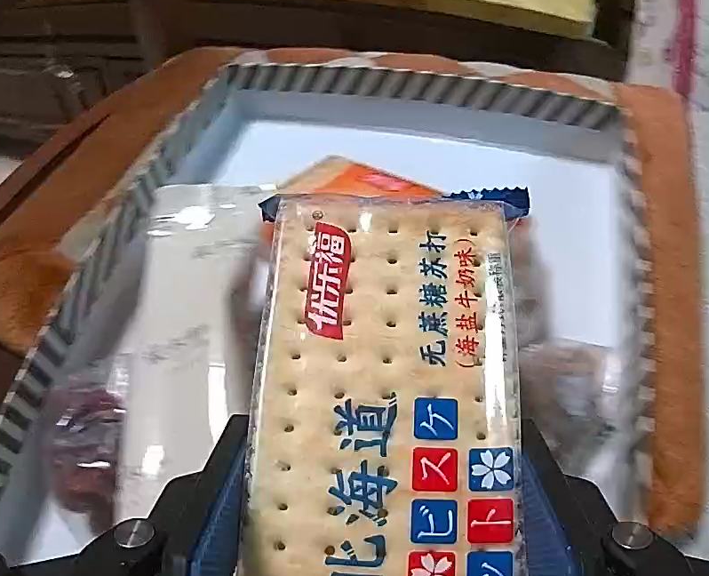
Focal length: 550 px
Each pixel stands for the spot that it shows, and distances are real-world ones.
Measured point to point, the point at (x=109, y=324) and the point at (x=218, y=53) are 27.4 cm apart.
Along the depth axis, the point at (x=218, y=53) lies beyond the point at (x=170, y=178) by 14.4 cm.
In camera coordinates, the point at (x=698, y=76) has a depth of 40.1 cm.
